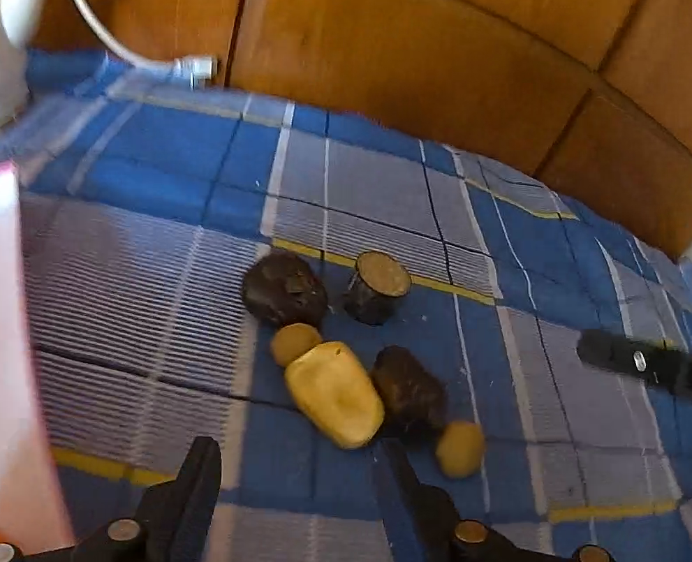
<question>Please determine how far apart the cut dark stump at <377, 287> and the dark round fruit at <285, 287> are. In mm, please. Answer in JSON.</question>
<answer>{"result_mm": 50}</answer>
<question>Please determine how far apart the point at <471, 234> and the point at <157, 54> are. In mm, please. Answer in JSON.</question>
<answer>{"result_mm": 357}</answer>
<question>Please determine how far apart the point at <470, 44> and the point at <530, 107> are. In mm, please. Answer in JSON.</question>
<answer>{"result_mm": 106}</answer>
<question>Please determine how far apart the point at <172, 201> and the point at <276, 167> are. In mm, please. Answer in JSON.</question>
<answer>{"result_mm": 90}</answer>
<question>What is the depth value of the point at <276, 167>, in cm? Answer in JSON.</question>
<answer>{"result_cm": 31.6}</answer>
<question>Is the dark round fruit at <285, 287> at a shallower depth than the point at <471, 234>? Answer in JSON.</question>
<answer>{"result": true}</answer>
